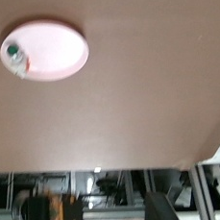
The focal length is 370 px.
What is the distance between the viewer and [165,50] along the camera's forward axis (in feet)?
2.704

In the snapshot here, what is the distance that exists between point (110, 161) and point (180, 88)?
46.9 centimetres

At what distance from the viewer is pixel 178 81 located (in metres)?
0.931

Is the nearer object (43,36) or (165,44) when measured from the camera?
(43,36)

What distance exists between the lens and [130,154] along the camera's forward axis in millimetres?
1284

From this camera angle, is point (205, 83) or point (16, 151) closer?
point (205, 83)

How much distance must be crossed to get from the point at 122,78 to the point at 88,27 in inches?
7.90

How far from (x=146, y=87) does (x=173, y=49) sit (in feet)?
0.476

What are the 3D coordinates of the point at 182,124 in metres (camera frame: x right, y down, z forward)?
(0.207, 0.038, 1.128)

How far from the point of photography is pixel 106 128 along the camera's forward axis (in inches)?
43.62

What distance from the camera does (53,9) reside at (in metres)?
0.681

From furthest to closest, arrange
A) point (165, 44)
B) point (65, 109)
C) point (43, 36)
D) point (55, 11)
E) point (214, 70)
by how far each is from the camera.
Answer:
point (65, 109), point (214, 70), point (165, 44), point (43, 36), point (55, 11)

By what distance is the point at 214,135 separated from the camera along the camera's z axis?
3.965 feet

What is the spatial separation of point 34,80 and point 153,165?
0.665m

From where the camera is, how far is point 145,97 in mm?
983

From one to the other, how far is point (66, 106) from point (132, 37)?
29.9 cm

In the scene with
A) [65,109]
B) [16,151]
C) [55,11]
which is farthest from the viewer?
[16,151]

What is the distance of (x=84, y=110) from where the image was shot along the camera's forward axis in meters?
1.015

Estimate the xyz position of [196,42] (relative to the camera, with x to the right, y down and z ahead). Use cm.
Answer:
(18.2, -14.5, 81.2)

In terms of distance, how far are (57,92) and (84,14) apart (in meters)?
0.280

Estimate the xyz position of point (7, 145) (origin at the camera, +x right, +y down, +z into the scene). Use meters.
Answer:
(-0.324, 0.111, 1.156)

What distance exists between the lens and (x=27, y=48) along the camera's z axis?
0.761m

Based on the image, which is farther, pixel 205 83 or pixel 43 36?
pixel 205 83
